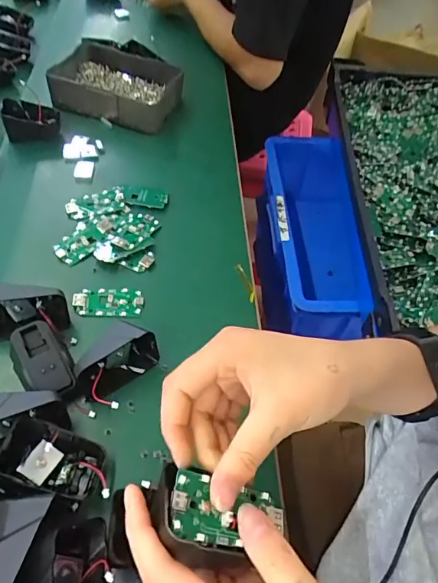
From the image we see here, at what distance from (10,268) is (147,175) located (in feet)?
0.669

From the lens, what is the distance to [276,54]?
2.106ft

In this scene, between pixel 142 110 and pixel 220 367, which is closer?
pixel 220 367

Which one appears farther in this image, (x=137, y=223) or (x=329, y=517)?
(x=137, y=223)

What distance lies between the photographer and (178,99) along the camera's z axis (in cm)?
61.4

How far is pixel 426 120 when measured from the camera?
755 mm

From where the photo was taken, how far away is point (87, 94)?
1.914 feet

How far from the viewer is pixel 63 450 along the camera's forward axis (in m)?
0.324

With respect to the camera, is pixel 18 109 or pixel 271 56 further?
pixel 271 56

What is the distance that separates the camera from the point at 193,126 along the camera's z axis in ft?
2.050

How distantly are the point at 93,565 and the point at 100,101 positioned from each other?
0.532 m

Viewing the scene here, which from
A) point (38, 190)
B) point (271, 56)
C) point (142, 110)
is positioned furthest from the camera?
point (271, 56)

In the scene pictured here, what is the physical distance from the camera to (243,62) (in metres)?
0.692

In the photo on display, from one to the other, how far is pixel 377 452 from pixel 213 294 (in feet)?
0.730

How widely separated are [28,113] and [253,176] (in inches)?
21.88

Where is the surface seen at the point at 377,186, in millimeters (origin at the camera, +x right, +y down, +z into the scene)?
(238, -158, 654)

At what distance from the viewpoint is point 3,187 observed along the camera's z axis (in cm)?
51.5

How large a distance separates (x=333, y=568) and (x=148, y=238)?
0.352 meters

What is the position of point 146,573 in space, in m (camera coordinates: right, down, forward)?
(-0.034, 0.131, 0.202)

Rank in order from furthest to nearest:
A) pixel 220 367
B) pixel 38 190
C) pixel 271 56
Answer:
pixel 271 56, pixel 38 190, pixel 220 367

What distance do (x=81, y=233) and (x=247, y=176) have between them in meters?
0.617

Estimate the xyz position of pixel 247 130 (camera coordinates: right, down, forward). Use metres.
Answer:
(0.061, -0.343, 0.928)

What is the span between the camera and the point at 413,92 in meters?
0.799
